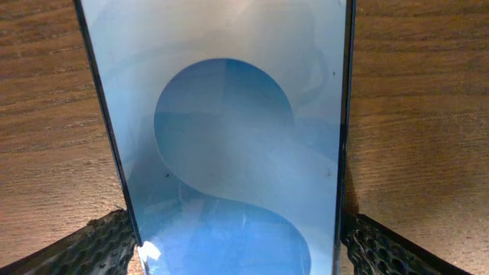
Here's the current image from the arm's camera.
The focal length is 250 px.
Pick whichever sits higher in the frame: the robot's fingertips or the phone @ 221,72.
The phone @ 221,72.
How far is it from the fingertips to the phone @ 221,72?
0.058 metres.
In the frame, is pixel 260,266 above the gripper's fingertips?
No.
